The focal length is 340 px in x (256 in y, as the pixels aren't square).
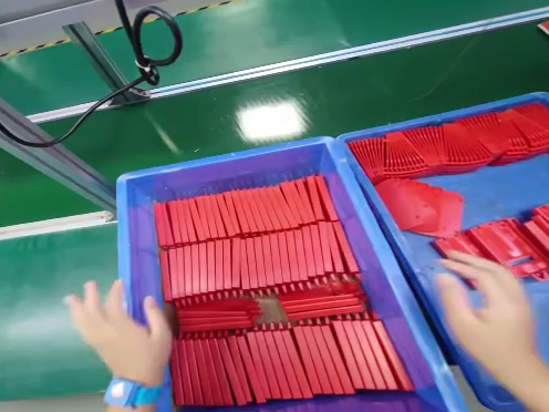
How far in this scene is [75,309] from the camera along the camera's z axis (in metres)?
0.366

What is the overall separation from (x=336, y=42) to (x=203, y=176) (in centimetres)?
59.2

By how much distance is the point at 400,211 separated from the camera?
0.620 meters

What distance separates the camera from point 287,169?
25.20 inches

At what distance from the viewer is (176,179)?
608mm

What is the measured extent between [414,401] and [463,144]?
1.684 feet

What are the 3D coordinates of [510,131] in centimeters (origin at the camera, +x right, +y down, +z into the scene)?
(38.5, -16.5, 65.1)

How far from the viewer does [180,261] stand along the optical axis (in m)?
0.561

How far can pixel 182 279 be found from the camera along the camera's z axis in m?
0.547

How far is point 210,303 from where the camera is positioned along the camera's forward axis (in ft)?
1.744

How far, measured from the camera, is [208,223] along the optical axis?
58.4 centimetres

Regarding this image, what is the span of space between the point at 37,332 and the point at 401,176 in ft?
2.553

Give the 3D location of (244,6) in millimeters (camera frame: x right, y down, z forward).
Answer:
(-101, -831, 1075)

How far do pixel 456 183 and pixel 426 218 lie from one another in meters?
0.134

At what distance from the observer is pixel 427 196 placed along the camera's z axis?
2.046 feet

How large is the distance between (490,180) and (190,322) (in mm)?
607

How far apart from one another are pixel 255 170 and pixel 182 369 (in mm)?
435

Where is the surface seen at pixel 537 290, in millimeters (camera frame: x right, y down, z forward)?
(385, 167, 591)
